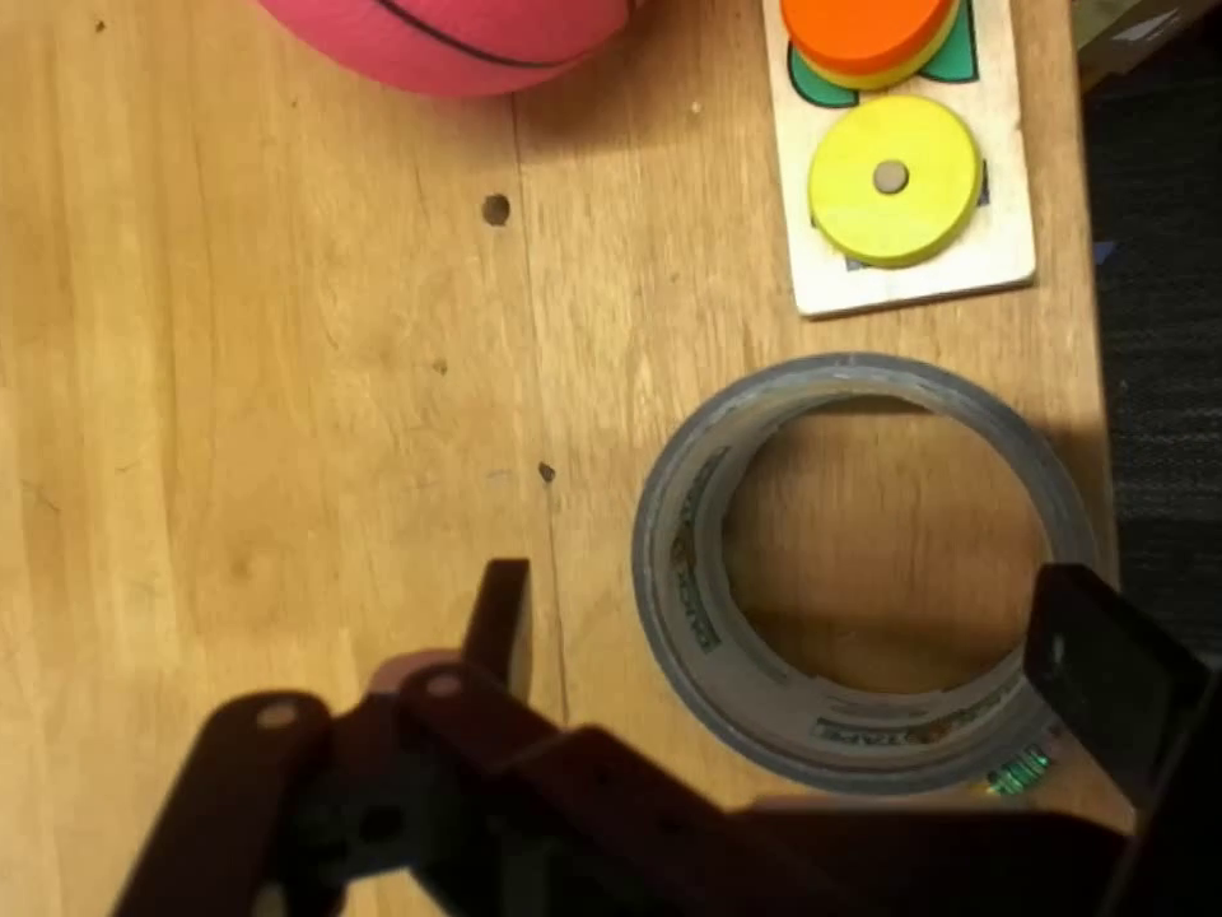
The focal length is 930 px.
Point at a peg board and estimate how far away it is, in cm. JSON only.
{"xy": [968, 80], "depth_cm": 20.7}
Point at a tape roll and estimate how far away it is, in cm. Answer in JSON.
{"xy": [849, 740], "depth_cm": 20.1}
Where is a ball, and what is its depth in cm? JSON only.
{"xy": [430, 46], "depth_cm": 19.4}
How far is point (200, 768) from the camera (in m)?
0.10
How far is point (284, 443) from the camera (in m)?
0.31
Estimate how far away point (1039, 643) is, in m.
0.16
